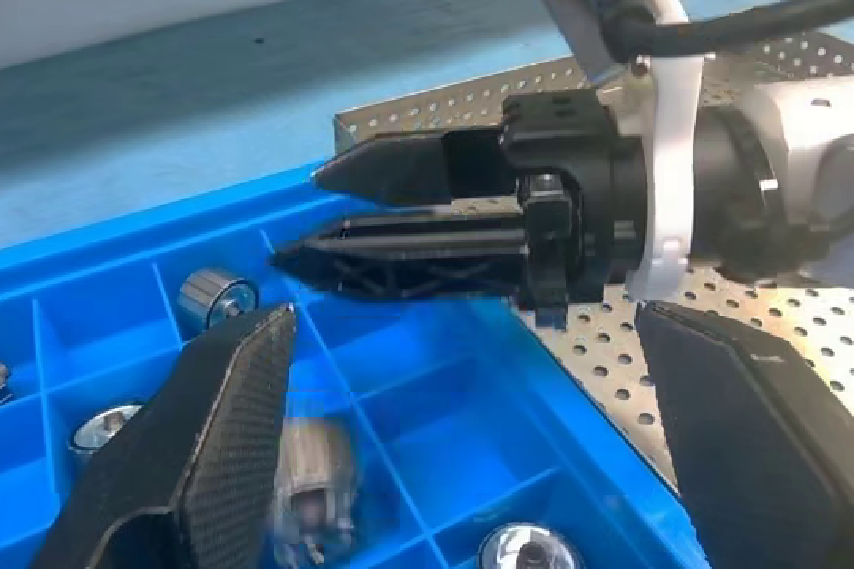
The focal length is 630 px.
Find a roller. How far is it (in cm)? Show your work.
Position in the image: (310, 473)
Opposite edges: (308, 567), (321, 417)
Size in the image = √((321 − 308)² + (567 − 417)²) = 151 px
Actual size ≈ 4.9 cm
Depth = focal length × actual size ÷ size in the image = 630 × 4.9 ÷ 151 = 20.4 cm
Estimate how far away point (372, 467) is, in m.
0.22
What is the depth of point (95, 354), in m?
0.28
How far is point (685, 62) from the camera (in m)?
0.15
